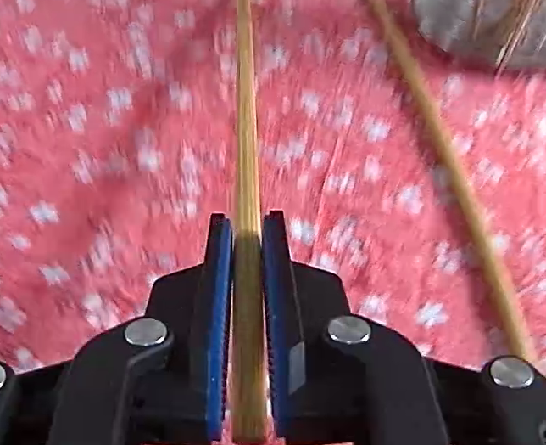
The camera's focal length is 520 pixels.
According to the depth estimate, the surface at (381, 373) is 0.076 m from the camera.
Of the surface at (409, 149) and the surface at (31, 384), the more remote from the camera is the surface at (409, 149).
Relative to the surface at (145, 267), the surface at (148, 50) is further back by 0.061 m.
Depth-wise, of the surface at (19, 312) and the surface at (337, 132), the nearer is the surface at (19, 312).
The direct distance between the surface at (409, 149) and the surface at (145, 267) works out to 0.121 m.
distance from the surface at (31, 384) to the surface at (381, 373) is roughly 0.054 m
